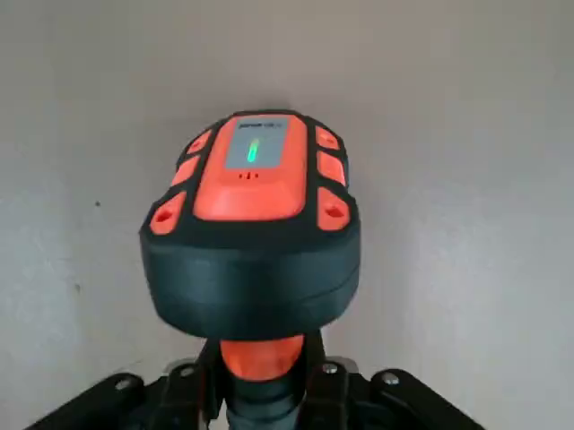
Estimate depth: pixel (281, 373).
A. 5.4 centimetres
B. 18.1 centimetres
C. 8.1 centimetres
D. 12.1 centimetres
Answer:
D
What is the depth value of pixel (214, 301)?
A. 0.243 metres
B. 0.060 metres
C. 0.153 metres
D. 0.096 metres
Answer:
D
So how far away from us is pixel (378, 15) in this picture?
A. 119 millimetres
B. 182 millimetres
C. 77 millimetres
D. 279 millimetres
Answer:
B
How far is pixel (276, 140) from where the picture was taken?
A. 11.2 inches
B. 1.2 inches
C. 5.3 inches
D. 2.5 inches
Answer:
C
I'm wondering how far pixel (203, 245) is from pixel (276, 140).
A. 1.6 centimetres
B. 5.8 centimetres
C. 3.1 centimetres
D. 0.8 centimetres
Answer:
B
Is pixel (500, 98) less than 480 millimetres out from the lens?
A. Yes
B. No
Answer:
A
